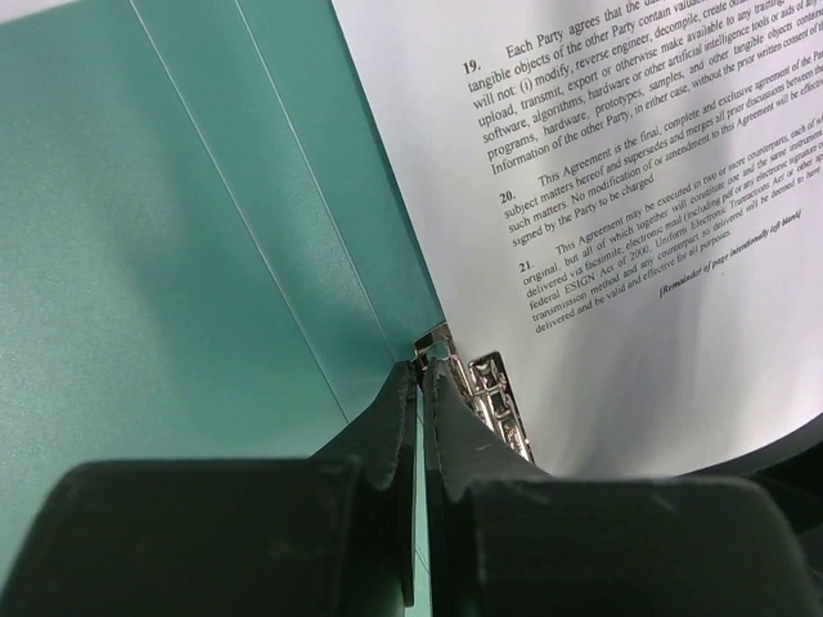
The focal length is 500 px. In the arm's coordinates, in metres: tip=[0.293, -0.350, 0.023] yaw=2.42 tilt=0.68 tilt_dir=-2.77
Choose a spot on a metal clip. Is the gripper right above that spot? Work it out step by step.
Metal clip: at (484, 386)
Where the gripper would land: (416, 368)
Gap right in the picture ~ 0.021 m
Gap up in the picture ~ -0.007 m
Picture right, in the arm's axes = (cos(yaw), sin(yaw)) = (cos(2.42), sin(2.42)) = (-0.751, 0.661)
Picture up, in the arm's axes = (-sin(yaw), cos(yaw)) = (-0.661, -0.751)
Move = gap right * picture right + gap up * picture up = 0.021 * (-0.751, 0.661) + (-0.007) * (-0.661, -0.751) = (-0.011, 0.019) m
Goal = tip + move = (0.293, -0.350) + (-0.011, 0.019) = (0.282, -0.331) m
Length of the move = sqrt((-0.011)**2 + 0.019**2) = 0.022 m
Lined up (within 0.02 m)? 0.022 >= 0.02, so no
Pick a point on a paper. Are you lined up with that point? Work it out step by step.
Paper: at (607, 163)
Where the gripper would land: (416, 368)
Gap right in the picture ~ 0.060 m
Gap up in the picture ~ 0.059 m
Picture right, in the arm's axes = (cos(yaw), sin(yaw)) = (cos(2.42), sin(2.42)) = (-0.751, 0.661)
Picture up, in the arm's axes = (-sin(yaw), cos(yaw)) = (-0.661, -0.751)
Move = gap right * picture right + gap up * picture up = 0.060 * (-0.751, 0.661) + 0.059 * (-0.661, -0.751) = (-0.084, -0.005) m
Goal = tip + move = (0.293, -0.350) + (-0.084, -0.005) = (0.209, -0.355) m
Length of the move = sqrt((-0.084)**2 + (-0.005)**2) = 0.084 m
Lined up (within 0.02 m)? 0.084 >= 0.02, so no
